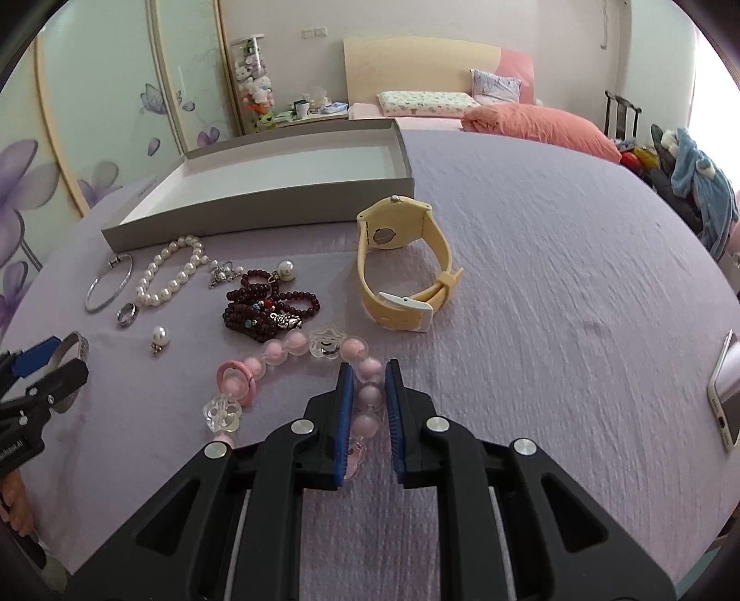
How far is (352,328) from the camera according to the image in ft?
0.492

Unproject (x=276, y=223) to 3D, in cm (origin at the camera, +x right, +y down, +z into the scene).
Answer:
(-7.3, -6.1, 21.2)

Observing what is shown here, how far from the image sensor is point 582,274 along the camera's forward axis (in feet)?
0.549

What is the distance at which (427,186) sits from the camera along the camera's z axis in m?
0.252

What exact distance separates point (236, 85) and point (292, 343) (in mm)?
2274

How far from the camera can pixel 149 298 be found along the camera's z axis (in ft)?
0.547

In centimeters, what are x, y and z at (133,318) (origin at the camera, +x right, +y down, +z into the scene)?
(-17.9, 1.4, 16.1)

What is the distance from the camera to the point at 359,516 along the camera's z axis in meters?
0.089

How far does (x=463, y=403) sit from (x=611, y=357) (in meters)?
0.102

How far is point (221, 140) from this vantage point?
5.186 ft

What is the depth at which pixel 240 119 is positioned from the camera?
1.771 metres

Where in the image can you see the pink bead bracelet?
(281,351)

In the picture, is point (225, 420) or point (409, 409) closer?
point (409, 409)

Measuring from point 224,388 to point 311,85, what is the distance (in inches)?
90.51

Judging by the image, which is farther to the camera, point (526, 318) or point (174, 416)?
point (526, 318)

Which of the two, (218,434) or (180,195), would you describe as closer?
(218,434)

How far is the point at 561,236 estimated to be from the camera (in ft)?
0.645

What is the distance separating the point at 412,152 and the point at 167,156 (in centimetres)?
145.0

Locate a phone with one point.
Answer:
[726, 390]
